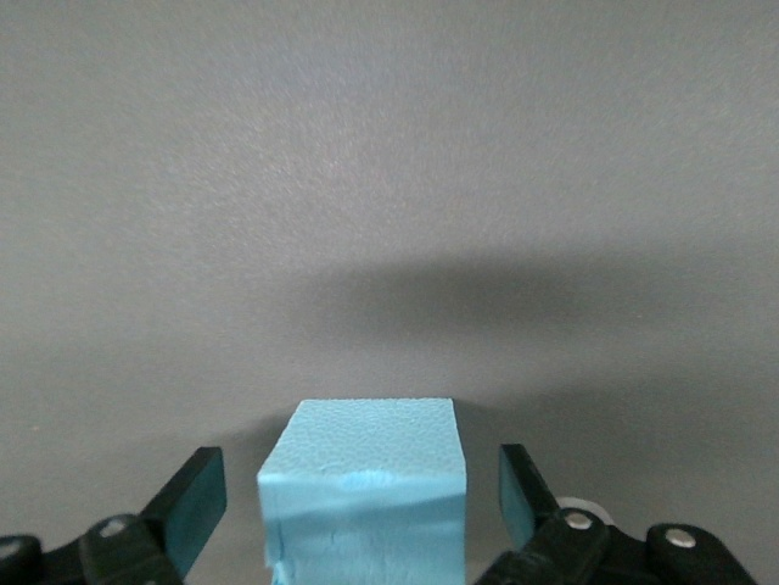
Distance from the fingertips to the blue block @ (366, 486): 45 millimeters.
